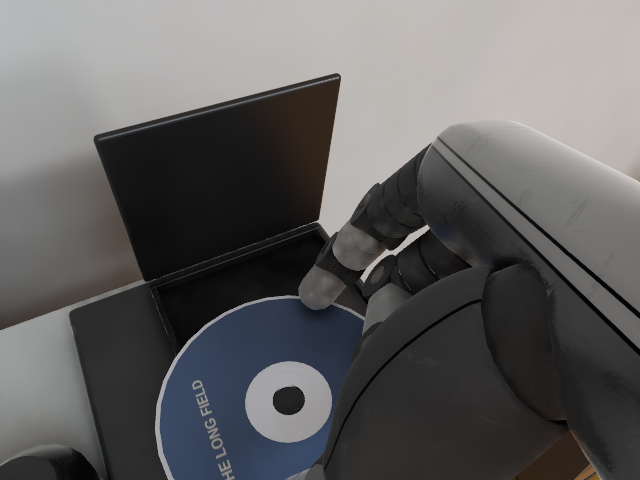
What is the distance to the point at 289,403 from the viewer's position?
1.043 feet

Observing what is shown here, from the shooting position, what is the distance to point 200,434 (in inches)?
8.97

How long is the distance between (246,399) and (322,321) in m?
0.056

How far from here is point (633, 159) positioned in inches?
39.41

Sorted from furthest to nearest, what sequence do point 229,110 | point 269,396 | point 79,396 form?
1. point 79,396
2. point 229,110
3. point 269,396

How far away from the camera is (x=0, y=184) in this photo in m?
0.440

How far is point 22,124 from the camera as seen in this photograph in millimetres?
416

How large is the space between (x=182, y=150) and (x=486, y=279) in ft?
0.704

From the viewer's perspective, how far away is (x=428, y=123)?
0.649 meters

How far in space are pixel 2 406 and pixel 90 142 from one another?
226 mm

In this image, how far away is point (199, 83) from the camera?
18.35 inches

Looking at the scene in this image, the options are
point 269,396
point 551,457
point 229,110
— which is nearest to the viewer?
point 269,396

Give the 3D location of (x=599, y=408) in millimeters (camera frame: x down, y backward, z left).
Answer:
(26, -80, -43)

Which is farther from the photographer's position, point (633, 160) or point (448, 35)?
point (633, 160)

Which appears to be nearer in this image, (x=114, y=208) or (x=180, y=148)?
(x=180, y=148)

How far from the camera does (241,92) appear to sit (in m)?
0.493

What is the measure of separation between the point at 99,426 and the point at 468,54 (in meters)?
0.533

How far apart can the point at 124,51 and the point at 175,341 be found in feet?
0.784

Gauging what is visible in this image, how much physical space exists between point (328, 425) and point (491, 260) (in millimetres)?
143

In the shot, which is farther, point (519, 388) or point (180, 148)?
point (180, 148)

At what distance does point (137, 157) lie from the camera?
27.4 cm

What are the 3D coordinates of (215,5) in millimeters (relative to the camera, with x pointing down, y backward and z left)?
(-192, -427, 86)

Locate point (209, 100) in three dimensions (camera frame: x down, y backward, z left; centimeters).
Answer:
(-12.9, -48.2, 10.2)
